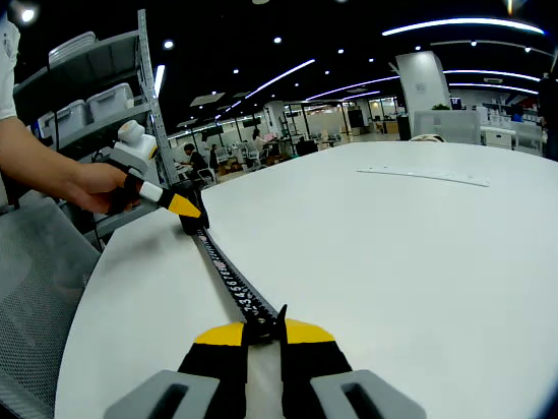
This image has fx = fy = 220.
Tell me the distance from the viewpoint to pixel [204, 259]. [mm] Just the number.
239
From where this photo was taken, how far away is pixel [369, 342]? [mm] Just the number.
99
Next: the case at [187, 220] or the blade at [227, 271], which is closer to the camera?
blade
Which is the far one, pixel [168, 196] or pixel [171, 47]?
pixel [171, 47]
Which is further into the scene, pixel [238, 179] or pixel [130, 358]?
pixel [238, 179]
